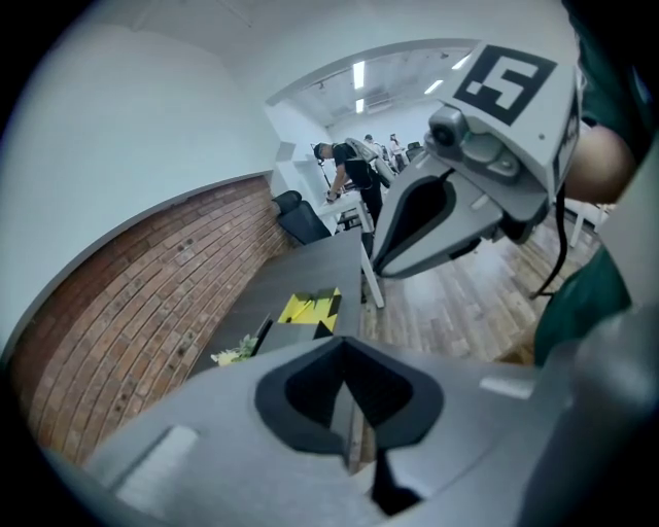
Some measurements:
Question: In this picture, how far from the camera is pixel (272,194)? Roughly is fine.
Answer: About 1.5 meters.

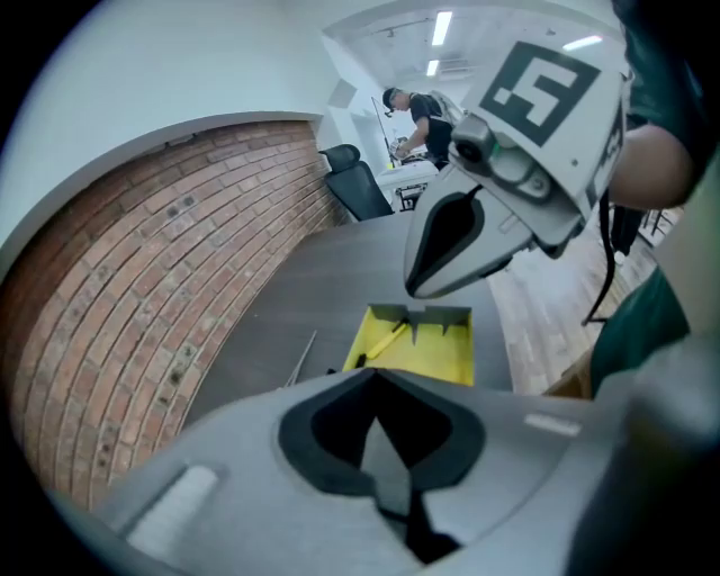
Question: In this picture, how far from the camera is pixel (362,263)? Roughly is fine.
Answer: About 0.6 meters.

